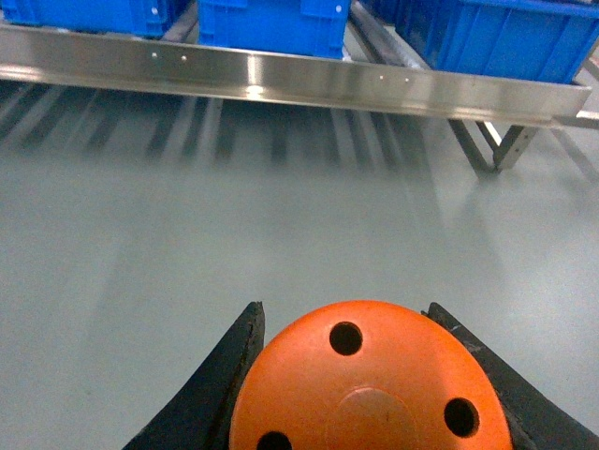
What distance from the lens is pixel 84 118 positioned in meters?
1.17

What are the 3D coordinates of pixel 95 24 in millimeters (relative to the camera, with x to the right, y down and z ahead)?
(-443, -441, 792)

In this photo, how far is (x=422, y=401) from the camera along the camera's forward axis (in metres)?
0.06

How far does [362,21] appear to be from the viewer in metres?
1.14

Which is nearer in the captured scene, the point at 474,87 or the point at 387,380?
the point at 387,380

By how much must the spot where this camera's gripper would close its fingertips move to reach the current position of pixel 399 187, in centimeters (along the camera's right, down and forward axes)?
(27.1, -16.0, 102.0)

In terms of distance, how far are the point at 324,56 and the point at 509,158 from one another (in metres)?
0.74

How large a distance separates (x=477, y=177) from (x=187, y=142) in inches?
36.23

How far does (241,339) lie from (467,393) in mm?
46

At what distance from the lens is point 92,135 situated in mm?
1121

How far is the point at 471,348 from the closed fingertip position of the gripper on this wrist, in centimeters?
3.4

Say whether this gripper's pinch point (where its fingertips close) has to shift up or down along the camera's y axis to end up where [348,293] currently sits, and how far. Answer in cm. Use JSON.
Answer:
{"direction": "down", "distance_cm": 11.6}

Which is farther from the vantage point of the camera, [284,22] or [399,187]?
[399,187]

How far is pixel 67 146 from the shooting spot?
1072 millimetres

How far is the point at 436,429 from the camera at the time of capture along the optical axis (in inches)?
2.69

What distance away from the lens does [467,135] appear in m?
1.36

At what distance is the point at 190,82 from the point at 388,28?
2.602ft

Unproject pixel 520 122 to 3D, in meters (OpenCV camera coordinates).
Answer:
(0.531, -0.273, 0.919)

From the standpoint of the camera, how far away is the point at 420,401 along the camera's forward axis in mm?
64

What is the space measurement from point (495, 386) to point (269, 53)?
0.80 m

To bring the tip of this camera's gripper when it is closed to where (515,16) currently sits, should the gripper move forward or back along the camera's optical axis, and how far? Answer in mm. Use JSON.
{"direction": "forward", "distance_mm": 673}

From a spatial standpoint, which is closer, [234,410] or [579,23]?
[234,410]

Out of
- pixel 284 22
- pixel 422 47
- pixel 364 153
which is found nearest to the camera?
pixel 284 22

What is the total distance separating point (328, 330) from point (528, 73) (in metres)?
1.02

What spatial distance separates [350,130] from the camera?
128.7cm

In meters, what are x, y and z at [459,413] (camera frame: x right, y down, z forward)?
(0.029, 0.034, 0.070)

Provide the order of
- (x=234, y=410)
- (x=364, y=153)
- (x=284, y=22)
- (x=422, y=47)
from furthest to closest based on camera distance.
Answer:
(x=364, y=153)
(x=422, y=47)
(x=284, y=22)
(x=234, y=410)
